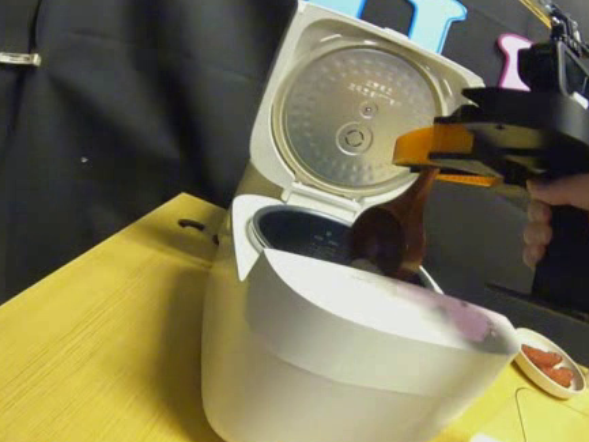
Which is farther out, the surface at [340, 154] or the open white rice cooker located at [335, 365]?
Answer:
The surface at [340, 154] is farther.
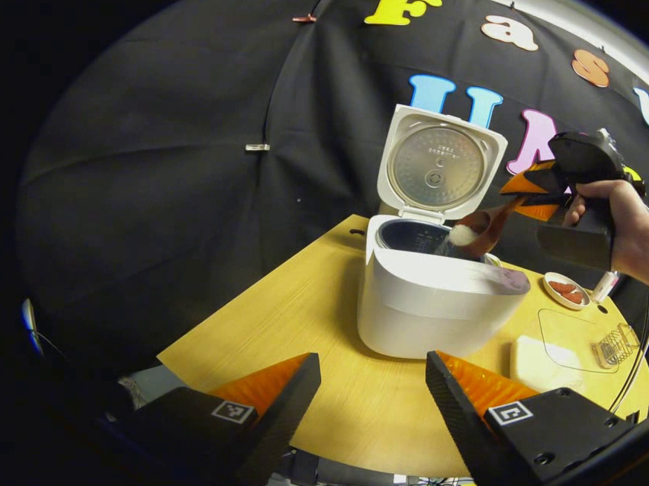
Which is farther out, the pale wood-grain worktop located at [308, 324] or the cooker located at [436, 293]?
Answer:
The pale wood-grain worktop is farther.
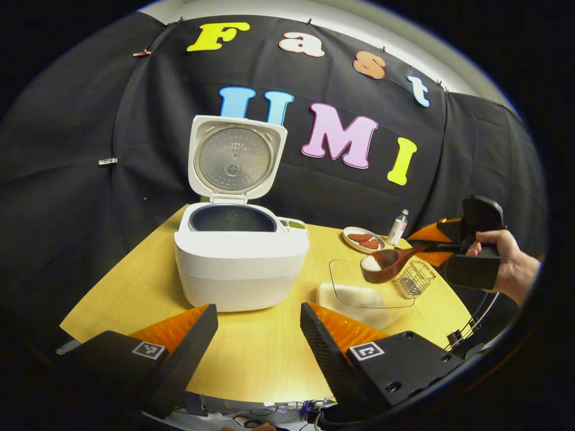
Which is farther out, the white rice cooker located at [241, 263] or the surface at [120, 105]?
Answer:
The surface at [120, 105] is farther.
